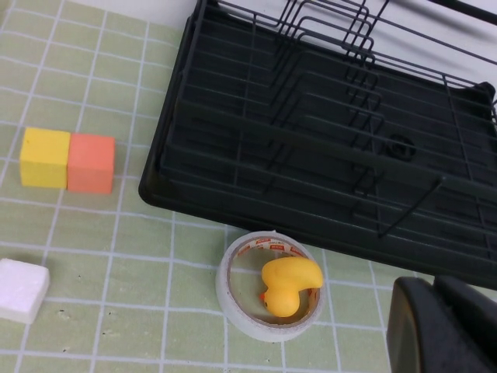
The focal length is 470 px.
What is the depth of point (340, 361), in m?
0.40
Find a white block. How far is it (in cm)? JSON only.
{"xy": [19, 290], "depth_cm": 33.5}
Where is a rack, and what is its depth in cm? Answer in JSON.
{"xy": [326, 148], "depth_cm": 35.5}
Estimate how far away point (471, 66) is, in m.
0.69
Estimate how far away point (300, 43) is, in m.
0.66
